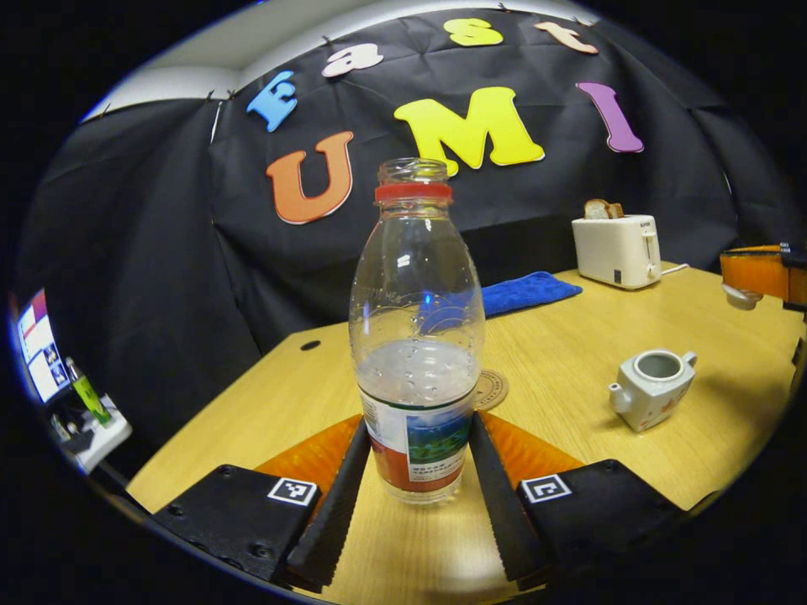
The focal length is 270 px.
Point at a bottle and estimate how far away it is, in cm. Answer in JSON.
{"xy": [414, 295], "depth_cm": 8.7}
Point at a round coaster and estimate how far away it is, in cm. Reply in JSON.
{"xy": [493, 385], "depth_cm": 28.3}
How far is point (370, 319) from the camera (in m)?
0.09
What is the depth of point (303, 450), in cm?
9.1
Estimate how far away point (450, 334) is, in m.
0.09
